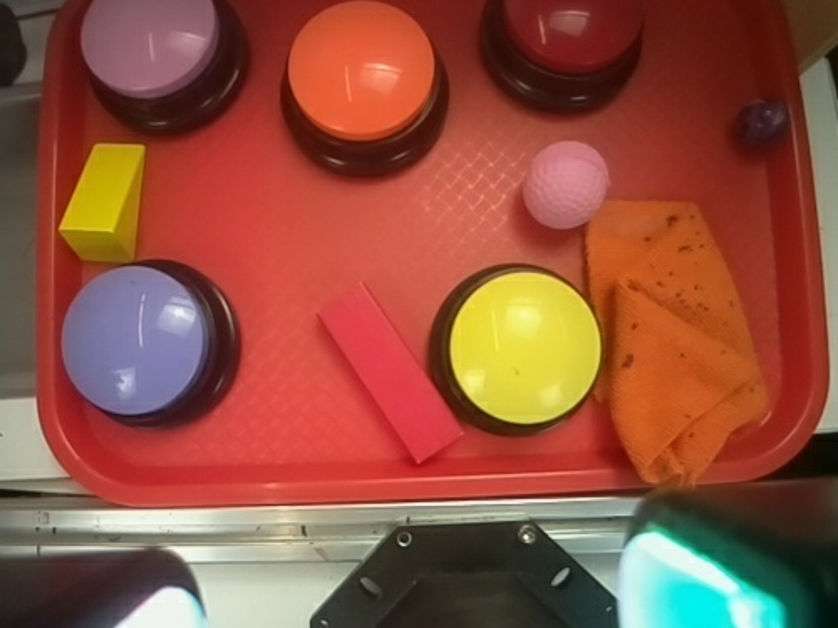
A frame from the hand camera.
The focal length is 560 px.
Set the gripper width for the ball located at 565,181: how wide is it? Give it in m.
about 0.037m
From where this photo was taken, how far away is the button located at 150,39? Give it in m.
about 0.252m
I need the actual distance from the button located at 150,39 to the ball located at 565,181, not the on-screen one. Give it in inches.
about 8.3in
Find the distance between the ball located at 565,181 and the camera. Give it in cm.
about 25.4cm
